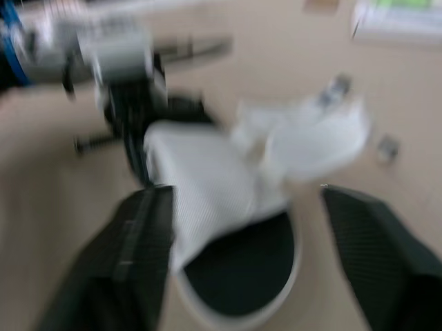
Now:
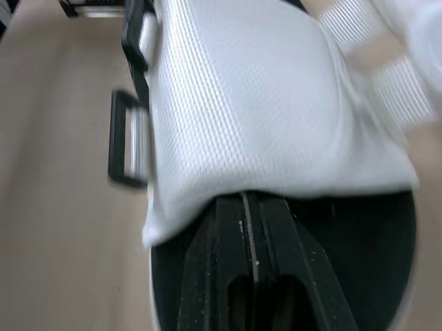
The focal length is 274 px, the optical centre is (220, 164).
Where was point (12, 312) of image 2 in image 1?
out of view
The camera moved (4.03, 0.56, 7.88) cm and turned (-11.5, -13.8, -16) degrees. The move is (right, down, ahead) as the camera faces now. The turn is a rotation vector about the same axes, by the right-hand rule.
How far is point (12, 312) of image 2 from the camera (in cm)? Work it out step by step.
Match in image 1: out of view, so can't triangulate
Depth by eye ≈ 10.8 cm
